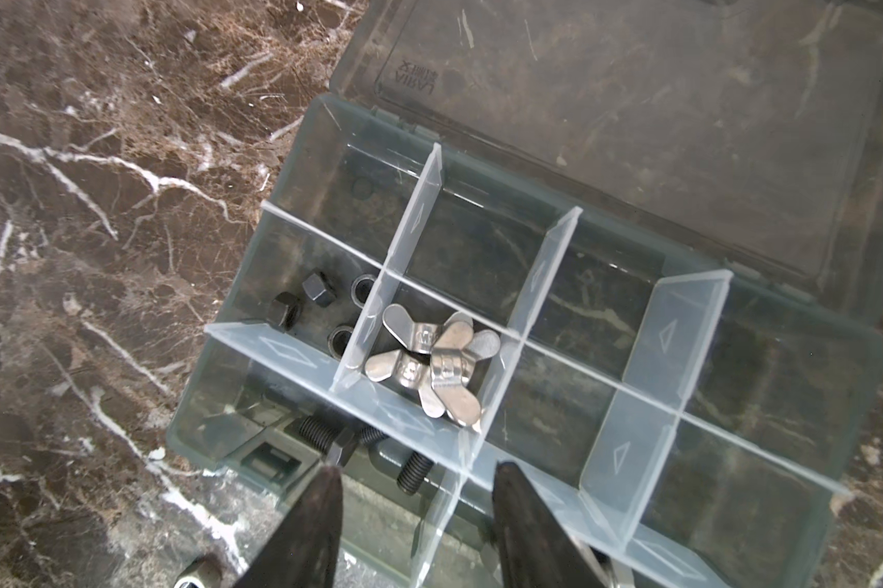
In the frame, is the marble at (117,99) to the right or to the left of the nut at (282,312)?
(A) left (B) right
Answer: A
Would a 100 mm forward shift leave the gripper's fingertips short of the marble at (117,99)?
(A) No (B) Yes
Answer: B
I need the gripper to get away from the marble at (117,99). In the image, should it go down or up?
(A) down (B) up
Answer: A
